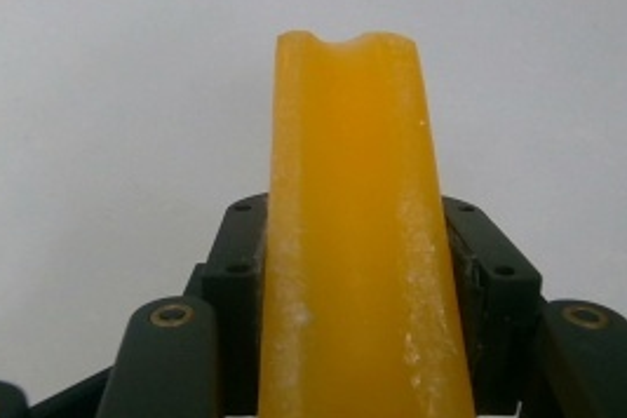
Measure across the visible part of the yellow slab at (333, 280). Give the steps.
Actual span ≈ 3.2 cm
Opposite edges: (264, 280), (454, 280)
Span in pixels = 454 − 264 = 190 px
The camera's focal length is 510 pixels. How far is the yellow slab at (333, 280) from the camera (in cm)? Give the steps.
Distance from the camera = focal length × actual span ÷ span in pixels = 510 × 3.2 ÷ 190 = 8.6 cm
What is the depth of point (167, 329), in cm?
7.5
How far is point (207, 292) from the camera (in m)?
0.08
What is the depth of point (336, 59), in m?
0.12
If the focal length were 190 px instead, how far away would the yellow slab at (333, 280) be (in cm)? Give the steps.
Distance from the camera = focal length × actual span ÷ span in pixels = 190 × 3.2 ÷ 190 = 3.2 cm
